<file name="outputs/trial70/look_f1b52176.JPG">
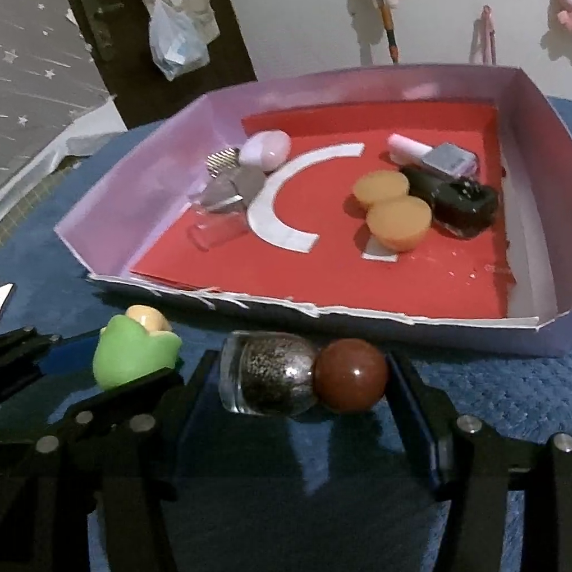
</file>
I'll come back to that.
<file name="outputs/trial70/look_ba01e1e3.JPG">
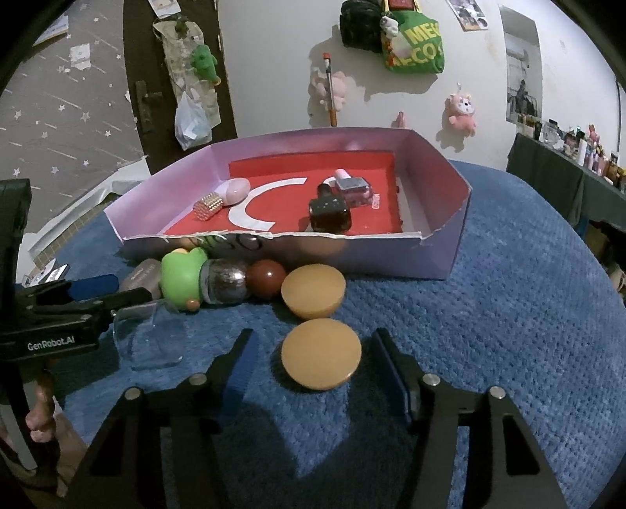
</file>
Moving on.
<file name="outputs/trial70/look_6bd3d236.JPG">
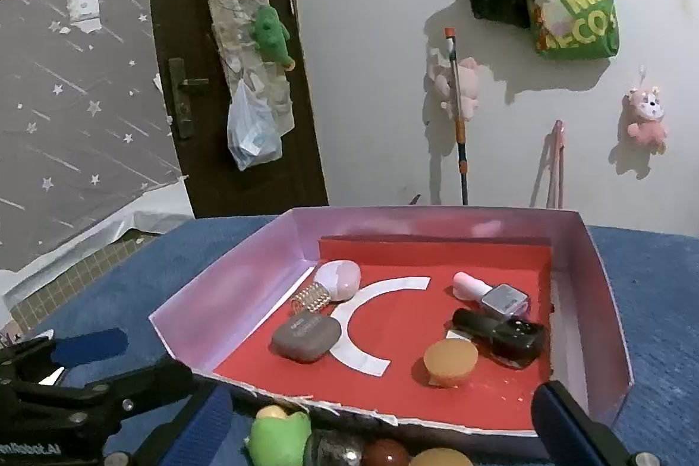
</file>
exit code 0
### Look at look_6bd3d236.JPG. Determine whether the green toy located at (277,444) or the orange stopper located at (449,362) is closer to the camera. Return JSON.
{"estimate": "green toy"}

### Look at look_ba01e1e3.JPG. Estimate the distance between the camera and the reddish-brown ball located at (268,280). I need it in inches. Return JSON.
{"estimate_in": 5.7}

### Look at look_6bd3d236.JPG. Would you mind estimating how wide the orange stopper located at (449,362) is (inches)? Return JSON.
{"estimate_in": 1.4}

